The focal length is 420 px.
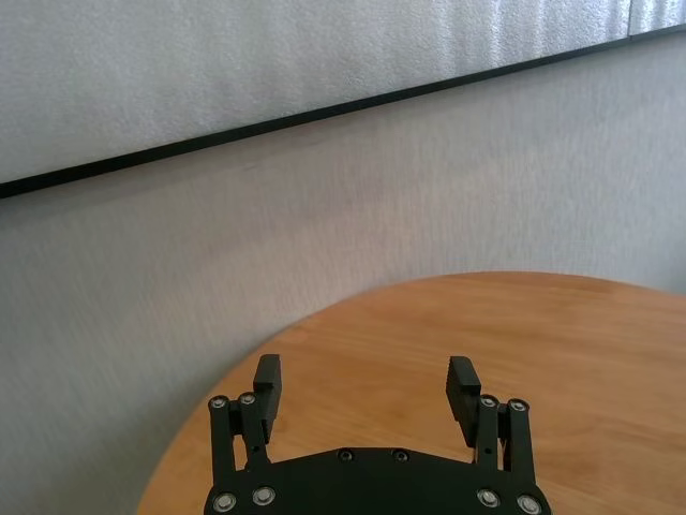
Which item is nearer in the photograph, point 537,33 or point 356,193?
point 356,193

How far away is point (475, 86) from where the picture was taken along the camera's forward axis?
583mm

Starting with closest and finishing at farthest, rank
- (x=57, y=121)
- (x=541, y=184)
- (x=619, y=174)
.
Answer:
(x=57, y=121) < (x=541, y=184) < (x=619, y=174)

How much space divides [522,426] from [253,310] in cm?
40.9

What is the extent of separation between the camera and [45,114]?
328 mm

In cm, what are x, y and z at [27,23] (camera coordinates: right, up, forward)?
(-23.0, 17.7, 31.0)

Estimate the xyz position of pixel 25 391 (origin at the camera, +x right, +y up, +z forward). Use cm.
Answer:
(-30.2, -12.5, 40.3)

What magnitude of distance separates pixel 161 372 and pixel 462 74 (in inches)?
20.33

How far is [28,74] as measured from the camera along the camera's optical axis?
317 mm

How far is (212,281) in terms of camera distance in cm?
47.1

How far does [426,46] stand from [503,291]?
1.019ft

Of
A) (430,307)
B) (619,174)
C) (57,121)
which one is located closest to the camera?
(57,121)

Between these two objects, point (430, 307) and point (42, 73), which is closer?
point (42, 73)

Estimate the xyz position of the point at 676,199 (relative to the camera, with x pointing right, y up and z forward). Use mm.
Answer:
(825, 153, 1014)

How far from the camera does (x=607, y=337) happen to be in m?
0.415

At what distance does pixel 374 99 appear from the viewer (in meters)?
0.482

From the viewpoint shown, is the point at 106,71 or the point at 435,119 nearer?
the point at 106,71

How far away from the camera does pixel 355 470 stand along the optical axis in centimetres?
10.6

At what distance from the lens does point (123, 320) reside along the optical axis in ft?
1.419

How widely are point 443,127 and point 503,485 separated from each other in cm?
54.1

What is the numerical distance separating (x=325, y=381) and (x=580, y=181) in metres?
0.644

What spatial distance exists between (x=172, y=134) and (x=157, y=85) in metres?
0.042

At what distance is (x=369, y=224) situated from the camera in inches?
22.03
